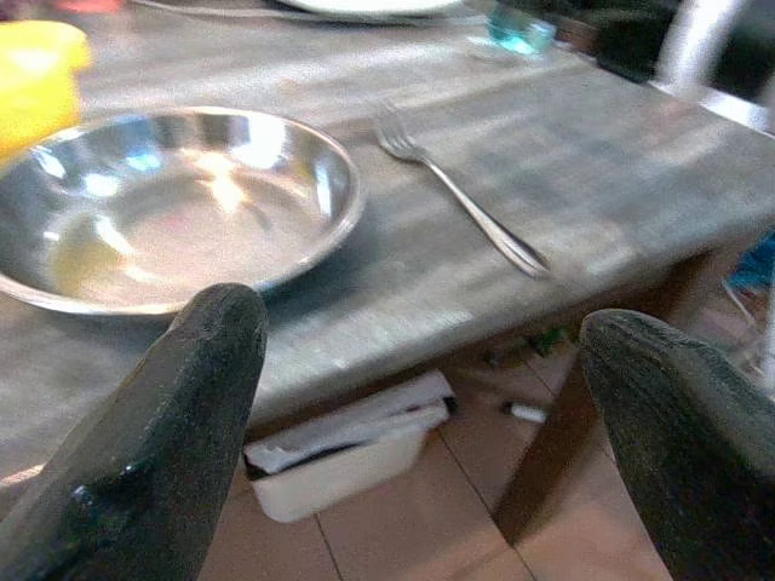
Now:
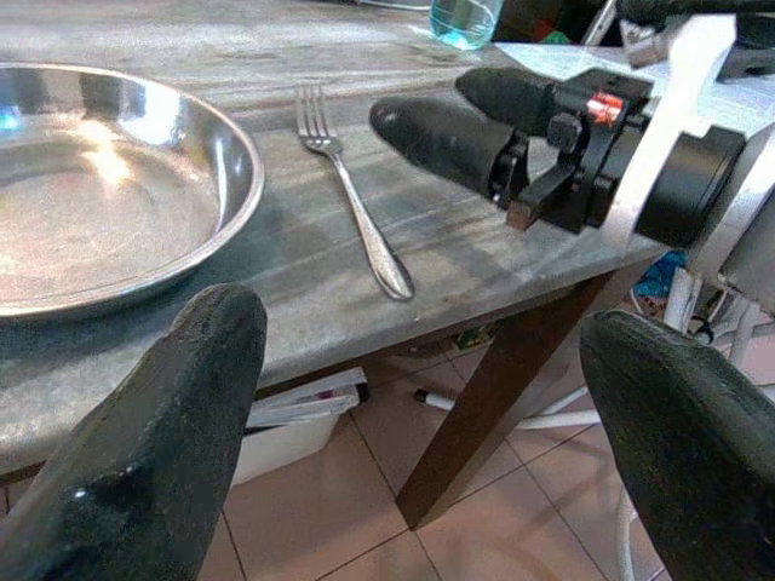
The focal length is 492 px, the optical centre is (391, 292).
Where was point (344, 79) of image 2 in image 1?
[414, 92]
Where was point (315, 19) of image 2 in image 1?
[379, 45]
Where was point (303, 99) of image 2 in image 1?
[379, 115]
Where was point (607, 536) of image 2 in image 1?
hidden
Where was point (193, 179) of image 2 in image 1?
[298, 195]
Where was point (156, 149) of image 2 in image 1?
[263, 171]
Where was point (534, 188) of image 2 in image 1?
moved
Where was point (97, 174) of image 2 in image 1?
[217, 199]
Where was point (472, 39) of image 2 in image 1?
[532, 40]
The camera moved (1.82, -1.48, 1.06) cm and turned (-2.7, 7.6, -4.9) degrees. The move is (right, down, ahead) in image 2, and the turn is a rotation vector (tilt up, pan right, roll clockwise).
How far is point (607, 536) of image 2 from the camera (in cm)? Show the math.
Same point in image 1: hidden, so can't triangulate
Estimated depth ≈ 91.2 cm
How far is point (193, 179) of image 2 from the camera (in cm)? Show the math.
Same point in image 1: (298, 195)
Lens distortion: small
With the camera's turn undone = (298, 195) rotated by (2.7, -7.6, 4.9) degrees = (237, 156)
Shift in x = 237 - 193 = 44 px
Pixels from centre = 237 - 391 = -154 px
Depth = (focal length * move right - pixels from centre * move ahead) / shift = (492 * 1.82 - (-154) * 1.06) / 44 = (895.44 - (-163.24)) / 44 = 1058.68 / 44 = 24.1 cm
